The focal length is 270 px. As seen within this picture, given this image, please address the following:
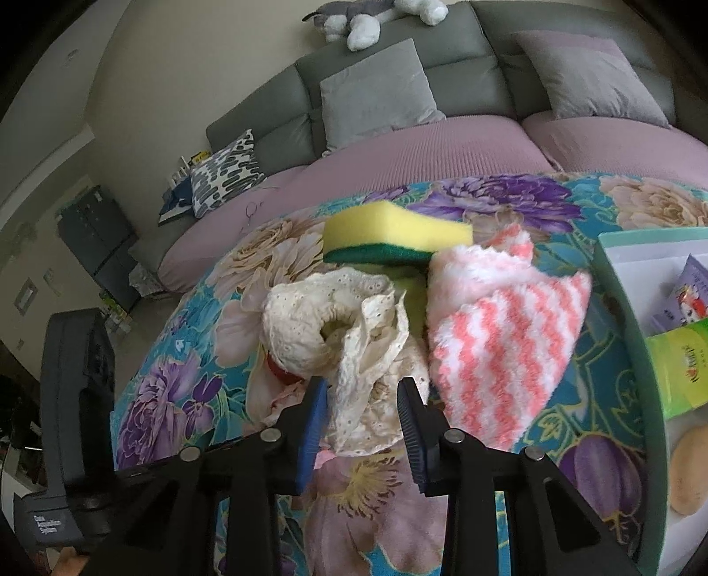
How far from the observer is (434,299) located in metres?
0.156

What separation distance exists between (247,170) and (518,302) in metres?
1.228

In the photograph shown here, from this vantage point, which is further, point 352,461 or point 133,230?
point 133,230

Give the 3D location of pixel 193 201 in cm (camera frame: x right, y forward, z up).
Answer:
(-79.1, 105.2, 53.2)

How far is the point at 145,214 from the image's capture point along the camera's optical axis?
7.519 feet

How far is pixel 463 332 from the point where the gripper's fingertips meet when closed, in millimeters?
59

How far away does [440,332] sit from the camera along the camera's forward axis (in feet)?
0.446

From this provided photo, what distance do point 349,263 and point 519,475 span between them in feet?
0.535

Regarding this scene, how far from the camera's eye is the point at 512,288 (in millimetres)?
133

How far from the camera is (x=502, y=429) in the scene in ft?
0.362

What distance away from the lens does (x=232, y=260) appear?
435 mm

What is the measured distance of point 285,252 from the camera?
14.17 inches

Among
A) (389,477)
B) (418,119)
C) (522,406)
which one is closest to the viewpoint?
(522,406)

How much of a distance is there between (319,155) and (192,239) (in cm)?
62.3

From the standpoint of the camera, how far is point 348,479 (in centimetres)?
14.0

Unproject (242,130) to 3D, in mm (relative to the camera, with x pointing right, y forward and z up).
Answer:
(-603, 1086, 950)

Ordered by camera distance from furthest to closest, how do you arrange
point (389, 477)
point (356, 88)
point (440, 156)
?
1. point (356, 88)
2. point (440, 156)
3. point (389, 477)

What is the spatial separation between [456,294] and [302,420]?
0.339ft

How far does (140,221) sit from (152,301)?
1037 mm

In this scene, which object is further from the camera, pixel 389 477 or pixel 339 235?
pixel 339 235

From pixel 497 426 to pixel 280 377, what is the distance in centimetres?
16.6

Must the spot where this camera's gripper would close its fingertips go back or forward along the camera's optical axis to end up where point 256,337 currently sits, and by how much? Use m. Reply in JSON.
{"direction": "forward", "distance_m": 0.134}

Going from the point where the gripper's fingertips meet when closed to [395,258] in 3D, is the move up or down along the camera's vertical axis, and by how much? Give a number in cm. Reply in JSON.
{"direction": "up", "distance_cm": 7.1}

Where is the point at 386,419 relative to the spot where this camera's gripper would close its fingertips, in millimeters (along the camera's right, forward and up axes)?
(13, 1, -17)

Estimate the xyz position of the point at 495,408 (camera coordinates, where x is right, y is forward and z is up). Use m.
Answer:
(0.068, 0.118, -0.047)

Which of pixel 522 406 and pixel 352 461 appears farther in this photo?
pixel 352 461

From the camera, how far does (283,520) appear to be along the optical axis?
132mm
